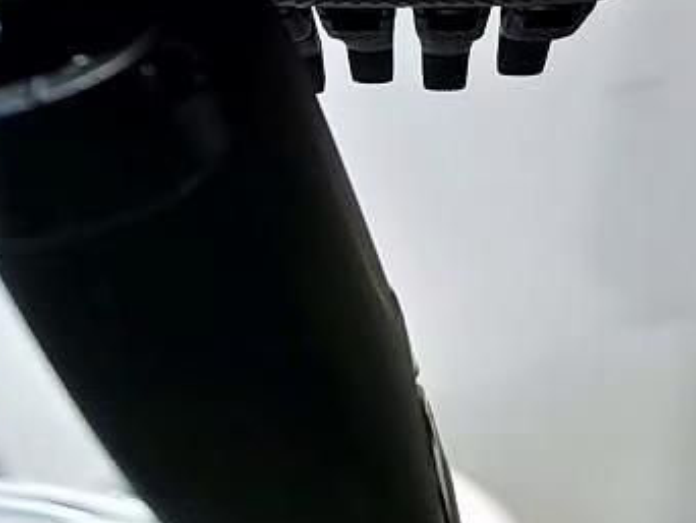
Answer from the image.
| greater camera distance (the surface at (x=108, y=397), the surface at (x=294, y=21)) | the surface at (x=294, y=21) |
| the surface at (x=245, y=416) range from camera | 6.9 cm |
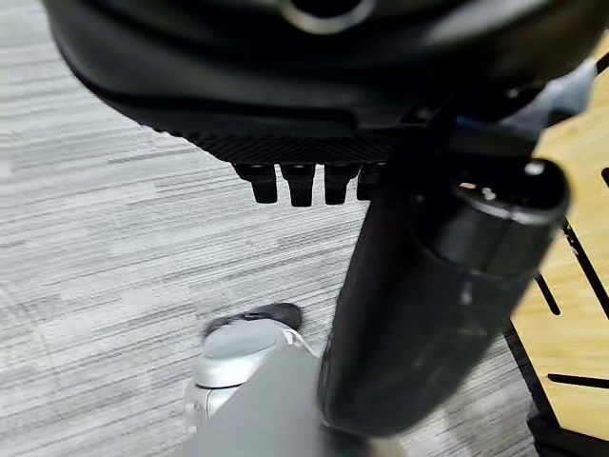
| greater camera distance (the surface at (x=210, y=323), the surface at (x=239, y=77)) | the surface at (x=210, y=323) |
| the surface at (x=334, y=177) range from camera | 13.9 cm |
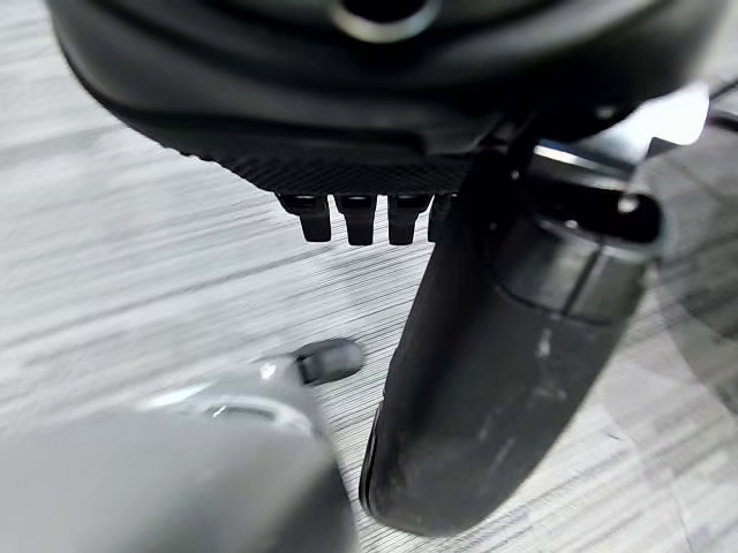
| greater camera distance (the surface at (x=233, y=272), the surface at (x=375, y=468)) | the surface at (x=233, y=272) |
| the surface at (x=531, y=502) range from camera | 63.6 cm |
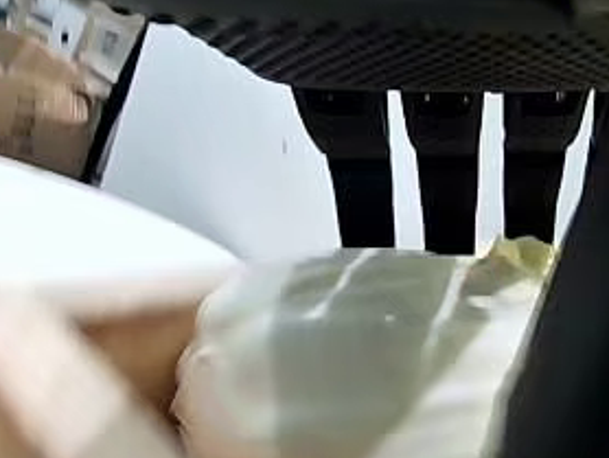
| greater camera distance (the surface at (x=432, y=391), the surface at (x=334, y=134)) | the surface at (x=334, y=134) |
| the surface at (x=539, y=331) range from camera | 5.8 cm |
